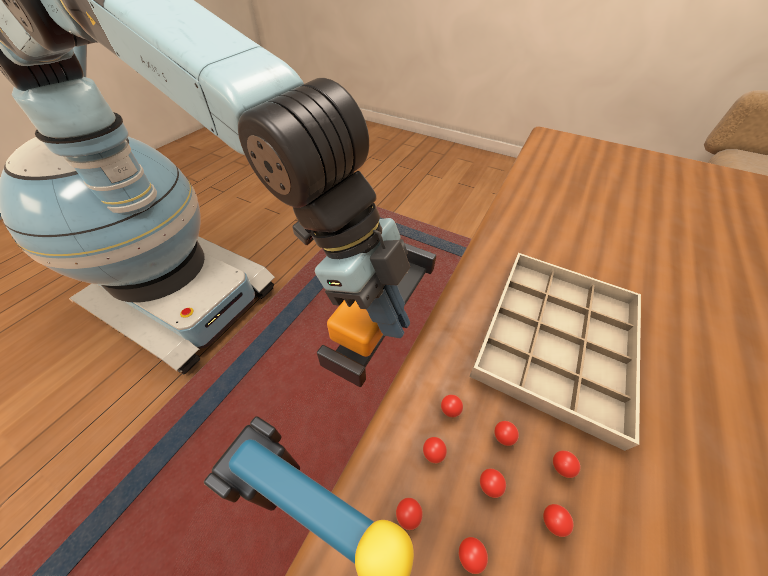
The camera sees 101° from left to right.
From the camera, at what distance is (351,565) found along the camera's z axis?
31.5 centimetres

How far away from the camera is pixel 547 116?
2213mm

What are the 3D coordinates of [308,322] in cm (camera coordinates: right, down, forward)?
(-33.8, 15.4, 141.2)

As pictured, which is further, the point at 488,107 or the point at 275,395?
the point at 488,107

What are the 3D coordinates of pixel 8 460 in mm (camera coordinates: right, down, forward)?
(-1256, 577, 1055)

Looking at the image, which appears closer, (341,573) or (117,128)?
(341,573)

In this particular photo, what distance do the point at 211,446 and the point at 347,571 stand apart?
0.978 metres

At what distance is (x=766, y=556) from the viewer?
326mm

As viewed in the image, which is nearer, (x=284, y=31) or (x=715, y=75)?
(x=715, y=75)

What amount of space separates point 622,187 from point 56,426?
194.2cm

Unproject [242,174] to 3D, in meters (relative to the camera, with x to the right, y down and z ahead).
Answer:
(-1.006, -0.807, 2.242)

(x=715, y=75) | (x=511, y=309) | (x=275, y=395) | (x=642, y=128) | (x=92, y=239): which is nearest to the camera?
(x=511, y=309)

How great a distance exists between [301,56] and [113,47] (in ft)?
10.200

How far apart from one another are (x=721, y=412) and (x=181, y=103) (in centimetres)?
73.7

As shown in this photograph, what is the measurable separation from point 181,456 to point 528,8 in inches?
112.33

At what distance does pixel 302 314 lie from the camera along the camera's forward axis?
1439 mm

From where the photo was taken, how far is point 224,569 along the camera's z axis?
87.5cm

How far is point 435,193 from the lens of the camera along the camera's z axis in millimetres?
2132

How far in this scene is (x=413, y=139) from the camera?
8.692ft

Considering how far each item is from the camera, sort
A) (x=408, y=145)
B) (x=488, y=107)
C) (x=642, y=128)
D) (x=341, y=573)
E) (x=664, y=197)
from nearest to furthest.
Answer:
(x=341, y=573)
(x=664, y=197)
(x=642, y=128)
(x=488, y=107)
(x=408, y=145)

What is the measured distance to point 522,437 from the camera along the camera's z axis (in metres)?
0.397

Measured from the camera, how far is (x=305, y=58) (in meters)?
2.790

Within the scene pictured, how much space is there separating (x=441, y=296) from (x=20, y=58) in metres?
0.912
